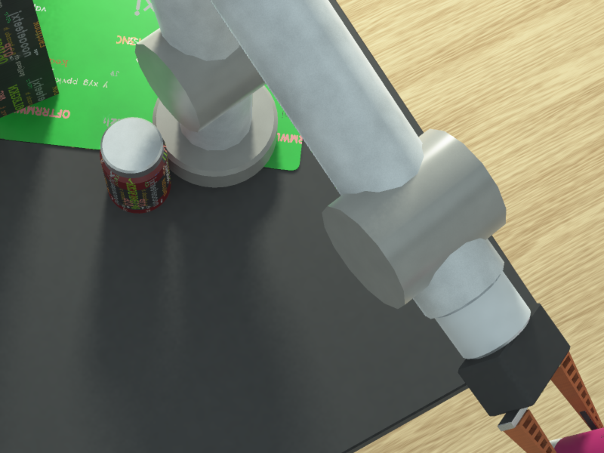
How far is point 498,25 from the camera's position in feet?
7.57

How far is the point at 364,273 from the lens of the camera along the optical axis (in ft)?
3.29

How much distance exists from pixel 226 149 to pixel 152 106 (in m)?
0.11

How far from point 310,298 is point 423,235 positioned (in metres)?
0.34

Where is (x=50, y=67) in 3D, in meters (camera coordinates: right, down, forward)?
(-0.253, -0.160, 1.286)

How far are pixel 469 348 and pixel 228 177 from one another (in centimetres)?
38.3

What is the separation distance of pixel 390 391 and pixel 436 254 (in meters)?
0.31

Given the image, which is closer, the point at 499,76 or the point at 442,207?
the point at 442,207

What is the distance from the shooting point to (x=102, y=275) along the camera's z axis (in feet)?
4.16

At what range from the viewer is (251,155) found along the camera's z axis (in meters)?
1.28

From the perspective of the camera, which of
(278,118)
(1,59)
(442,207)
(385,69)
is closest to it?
(442,207)

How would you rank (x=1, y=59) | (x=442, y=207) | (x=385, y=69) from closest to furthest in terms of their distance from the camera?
(x=442, y=207)
(x=1, y=59)
(x=385, y=69)

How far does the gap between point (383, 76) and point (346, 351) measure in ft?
1.01

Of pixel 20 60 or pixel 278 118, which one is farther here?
pixel 278 118

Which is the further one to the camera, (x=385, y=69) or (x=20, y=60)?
(x=385, y=69)

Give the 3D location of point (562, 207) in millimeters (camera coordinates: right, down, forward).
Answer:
(444, -33, 2177)

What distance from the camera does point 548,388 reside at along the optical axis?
205.5cm

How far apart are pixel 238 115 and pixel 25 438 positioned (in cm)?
36.7

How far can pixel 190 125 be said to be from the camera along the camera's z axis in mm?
1182

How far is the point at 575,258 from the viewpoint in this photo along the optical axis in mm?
2142

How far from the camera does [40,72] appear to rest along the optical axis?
128.5 centimetres

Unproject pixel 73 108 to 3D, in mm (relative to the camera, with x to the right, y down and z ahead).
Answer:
(-238, -123, 1334)

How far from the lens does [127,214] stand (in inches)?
50.94
